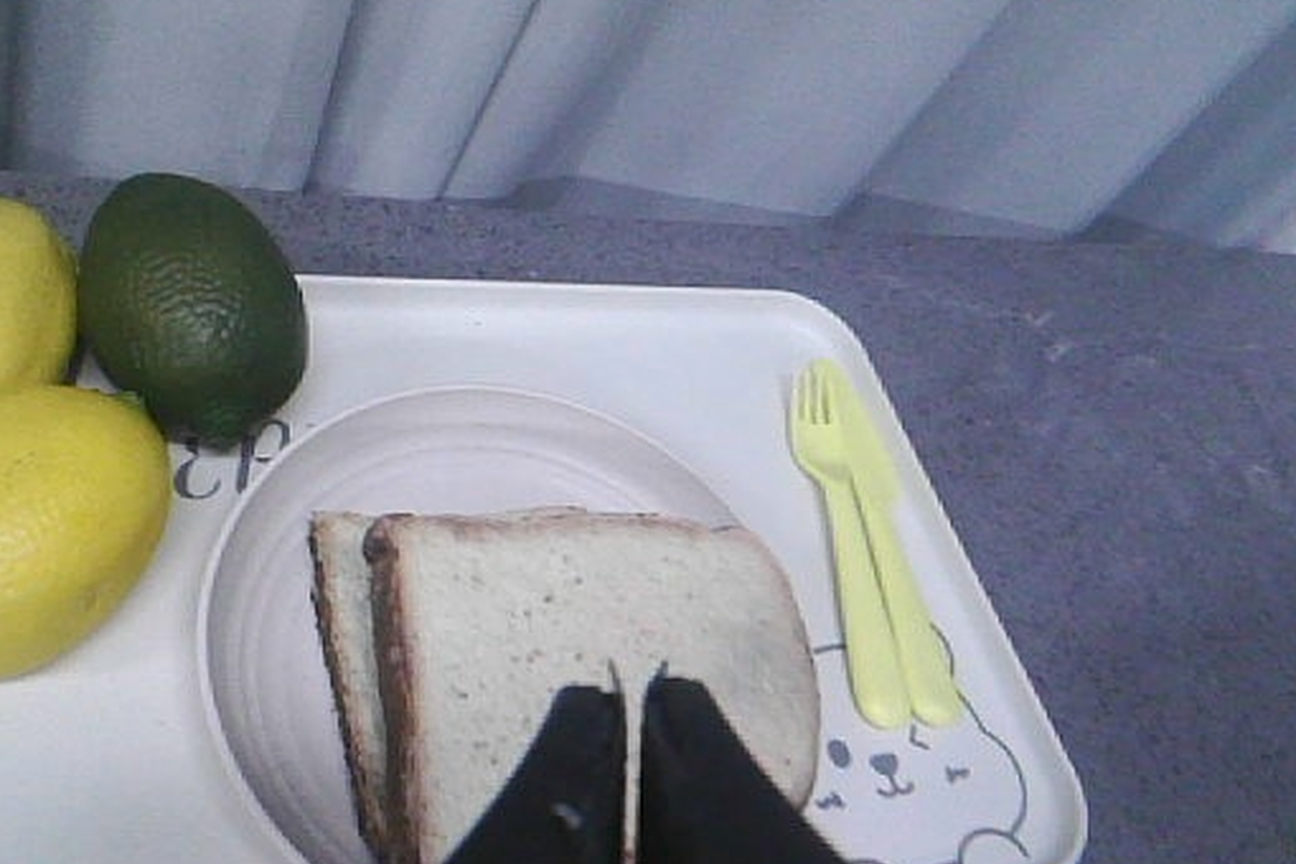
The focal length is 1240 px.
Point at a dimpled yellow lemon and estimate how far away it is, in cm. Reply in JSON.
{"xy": [13, 529], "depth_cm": 30.2}
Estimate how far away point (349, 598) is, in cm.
36.6
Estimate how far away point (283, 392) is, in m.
0.387
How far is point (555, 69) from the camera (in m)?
0.483
